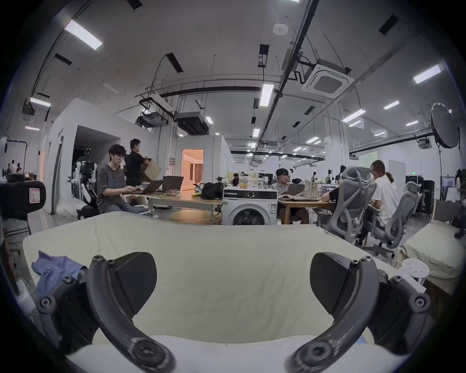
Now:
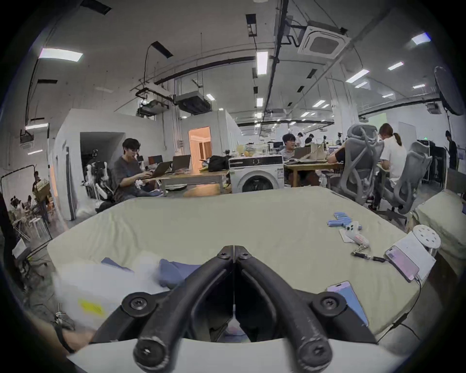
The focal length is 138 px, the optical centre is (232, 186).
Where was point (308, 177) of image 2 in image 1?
[298, 213]
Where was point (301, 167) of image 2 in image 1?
[294, 204]
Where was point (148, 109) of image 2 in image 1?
[148, 120]
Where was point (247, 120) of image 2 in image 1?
[240, 148]
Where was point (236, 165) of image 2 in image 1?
[230, 195]
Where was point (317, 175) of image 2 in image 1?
[307, 212]
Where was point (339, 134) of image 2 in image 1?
[329, 171]
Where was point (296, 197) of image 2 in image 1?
[290, 236]
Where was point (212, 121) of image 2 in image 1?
[207, 144]
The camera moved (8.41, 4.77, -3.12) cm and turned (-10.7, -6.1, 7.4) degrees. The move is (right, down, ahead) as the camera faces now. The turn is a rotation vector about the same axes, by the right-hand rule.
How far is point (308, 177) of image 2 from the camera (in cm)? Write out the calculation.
Same point in image 1: (298, 213)
Lens distortion: too large to triangulate
Depth ≈ 176.4 cm
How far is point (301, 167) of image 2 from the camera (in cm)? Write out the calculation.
Same point in image 1: (294, 204)
Lens distortion: too large to triangulate
Depth ≈ 134.4 cm
